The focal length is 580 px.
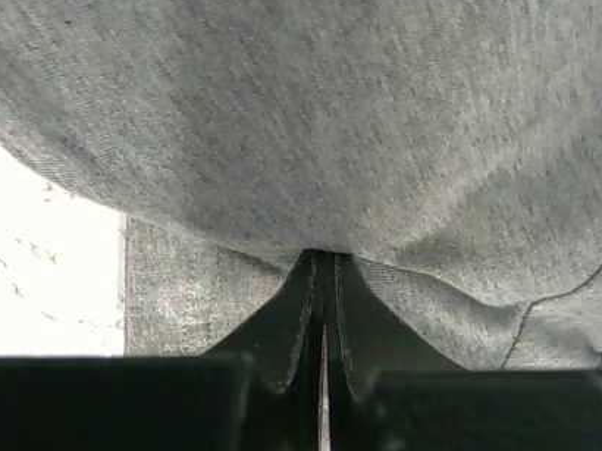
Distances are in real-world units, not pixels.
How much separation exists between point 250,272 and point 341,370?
0.072m

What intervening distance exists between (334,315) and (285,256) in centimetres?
3.9

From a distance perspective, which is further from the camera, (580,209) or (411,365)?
(580,209)

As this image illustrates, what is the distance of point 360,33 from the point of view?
0.097m

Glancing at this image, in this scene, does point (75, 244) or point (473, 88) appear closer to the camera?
point (473, 88)

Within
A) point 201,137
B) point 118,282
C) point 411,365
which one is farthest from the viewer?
point 118,282

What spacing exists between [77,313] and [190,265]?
0.037 m

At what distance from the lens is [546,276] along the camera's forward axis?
0.465 ft

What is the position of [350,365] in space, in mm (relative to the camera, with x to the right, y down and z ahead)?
(6, 18, 76)

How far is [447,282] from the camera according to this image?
0.480 ft

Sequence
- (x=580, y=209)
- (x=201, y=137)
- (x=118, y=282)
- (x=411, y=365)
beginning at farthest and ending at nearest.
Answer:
(x=118, y=282)
(x=580, y=209)
(x=201, y=137)
(x=411, y=365)

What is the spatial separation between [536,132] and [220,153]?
0.218ft

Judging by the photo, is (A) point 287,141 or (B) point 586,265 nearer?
(A) point 287,141

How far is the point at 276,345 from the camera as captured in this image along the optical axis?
0.277 feet

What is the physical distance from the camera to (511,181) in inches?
5.00

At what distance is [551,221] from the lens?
0.132 meters

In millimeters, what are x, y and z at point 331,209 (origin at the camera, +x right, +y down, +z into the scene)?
(7, -4, 124)

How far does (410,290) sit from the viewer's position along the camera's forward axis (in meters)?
0.148

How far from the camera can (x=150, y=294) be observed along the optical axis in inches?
5.89

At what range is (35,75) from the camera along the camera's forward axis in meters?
0.093

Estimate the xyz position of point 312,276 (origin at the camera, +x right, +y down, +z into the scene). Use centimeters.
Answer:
(0.2, 1.0, 11.8)

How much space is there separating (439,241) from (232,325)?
5.8 centimetres
